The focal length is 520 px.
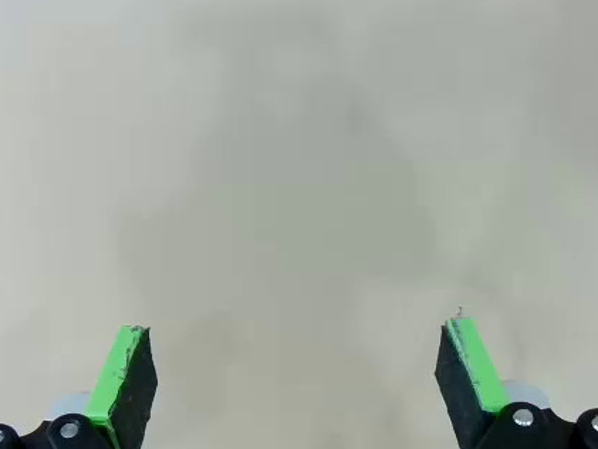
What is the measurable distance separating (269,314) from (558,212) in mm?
154

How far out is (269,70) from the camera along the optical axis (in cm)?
25.8

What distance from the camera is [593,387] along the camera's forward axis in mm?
231

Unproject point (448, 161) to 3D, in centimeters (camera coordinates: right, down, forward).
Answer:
(7.4, -3.1, 24.6)

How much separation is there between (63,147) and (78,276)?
0.073 m

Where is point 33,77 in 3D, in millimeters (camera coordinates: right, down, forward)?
(-160, -86, 273)

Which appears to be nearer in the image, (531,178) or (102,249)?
(531,178)

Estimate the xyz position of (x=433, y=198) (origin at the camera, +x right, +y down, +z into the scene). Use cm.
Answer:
(6.6, -1.2, 24.6)

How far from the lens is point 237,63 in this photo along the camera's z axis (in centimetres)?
26.0

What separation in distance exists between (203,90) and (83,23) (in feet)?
0.304

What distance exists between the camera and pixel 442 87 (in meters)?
0.248

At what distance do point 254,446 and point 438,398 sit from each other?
95 mm

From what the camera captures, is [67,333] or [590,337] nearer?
[590,337]

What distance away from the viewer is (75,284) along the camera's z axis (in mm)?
262

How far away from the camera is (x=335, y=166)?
0.826ft

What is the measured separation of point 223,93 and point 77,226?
0.108 m

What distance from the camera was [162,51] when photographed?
265 mm

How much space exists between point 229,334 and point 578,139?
0.205 meters

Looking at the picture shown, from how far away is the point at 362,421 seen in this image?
0.243 m

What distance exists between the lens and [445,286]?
24.3 cm
